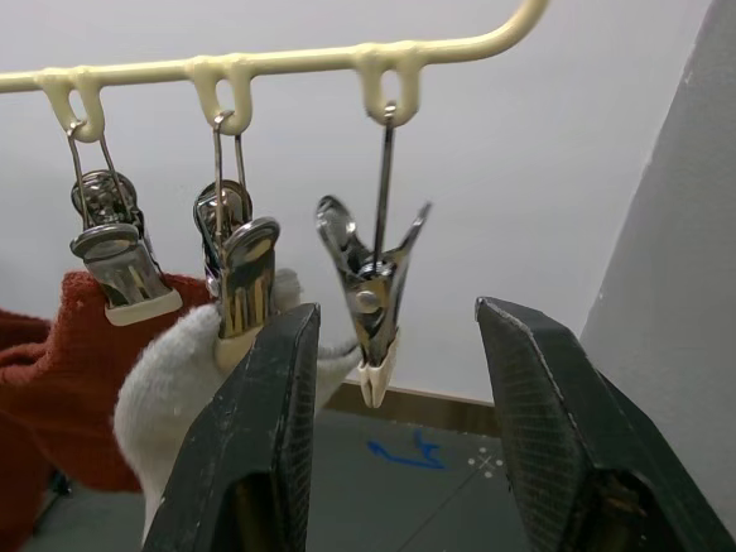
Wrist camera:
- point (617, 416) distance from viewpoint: 6.8 cm
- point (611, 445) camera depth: 6.4 cm
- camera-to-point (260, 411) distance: 6.8 cm
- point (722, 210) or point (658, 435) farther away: point (722, 210)
